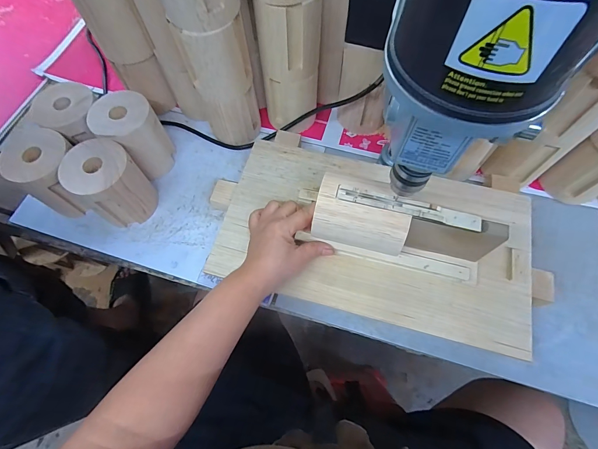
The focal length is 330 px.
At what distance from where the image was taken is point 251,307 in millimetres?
345

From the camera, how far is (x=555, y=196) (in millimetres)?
465

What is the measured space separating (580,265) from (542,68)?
398mm

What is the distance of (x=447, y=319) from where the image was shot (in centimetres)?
37.3

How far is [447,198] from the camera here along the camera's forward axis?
453mm

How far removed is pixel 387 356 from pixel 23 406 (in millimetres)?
909

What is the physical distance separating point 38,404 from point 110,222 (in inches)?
9.18

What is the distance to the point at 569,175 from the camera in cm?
43.2

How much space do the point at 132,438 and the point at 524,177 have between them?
1.734 ft

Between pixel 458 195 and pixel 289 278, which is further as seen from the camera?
pixel 458 195

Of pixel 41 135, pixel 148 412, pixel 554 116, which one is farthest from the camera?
pixel 41 135

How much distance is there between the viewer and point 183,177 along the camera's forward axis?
19.74 inches

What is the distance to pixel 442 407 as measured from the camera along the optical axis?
1.698 ft

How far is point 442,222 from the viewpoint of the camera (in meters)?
0.333

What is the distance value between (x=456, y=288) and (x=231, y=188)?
0.317 m

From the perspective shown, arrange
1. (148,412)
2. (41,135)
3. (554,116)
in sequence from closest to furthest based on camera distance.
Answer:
(148,412), (554,116), (41,135)

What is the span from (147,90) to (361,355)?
0.875 m

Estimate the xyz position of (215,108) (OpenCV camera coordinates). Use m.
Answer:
(-0.115, -0.160, 0.451)

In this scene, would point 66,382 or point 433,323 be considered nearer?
point 433,323

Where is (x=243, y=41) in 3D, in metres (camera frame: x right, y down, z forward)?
(-0.066, -0.217, 0.387)

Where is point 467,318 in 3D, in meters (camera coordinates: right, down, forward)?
(0.192, 0.107, 0.373)

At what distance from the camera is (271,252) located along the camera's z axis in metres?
0.357

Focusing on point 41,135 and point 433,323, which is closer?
point 433,323
